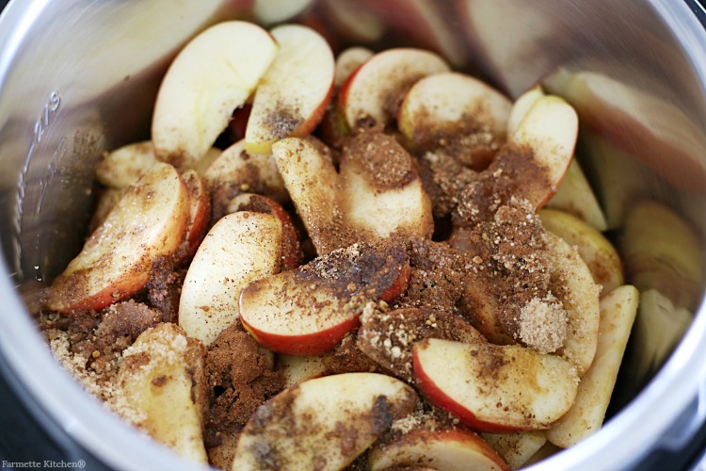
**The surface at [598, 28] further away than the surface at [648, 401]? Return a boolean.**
True

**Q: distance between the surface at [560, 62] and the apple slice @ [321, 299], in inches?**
Close to 6.3 in.

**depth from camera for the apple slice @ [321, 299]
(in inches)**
It's about 14.2 in away.

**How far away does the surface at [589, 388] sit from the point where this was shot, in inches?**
Looks like 14.6 in.

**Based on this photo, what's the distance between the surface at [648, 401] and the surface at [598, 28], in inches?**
Roughly 6.8 in in a straight line.

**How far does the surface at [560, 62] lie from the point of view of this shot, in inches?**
17.0 in, roughly.

